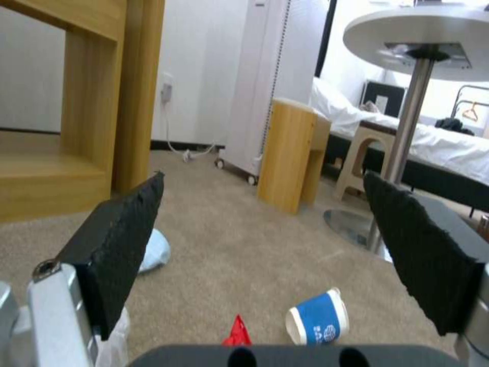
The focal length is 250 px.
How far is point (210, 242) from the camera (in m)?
0.805
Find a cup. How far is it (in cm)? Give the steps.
Pixel: (319, 318)
Endpoints: (288, 335), (346, 308)
Apparent size = sqrt((346 - 288)**2 + (335 - 308)**2) = 64 px
Physical size ~ 13.4 cm
Distance from the camera = focal length * physical size / apparent size = 250 * 13.4 / 64 = 52.3 cm
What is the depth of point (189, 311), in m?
0.530
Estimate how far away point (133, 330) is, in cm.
45.4
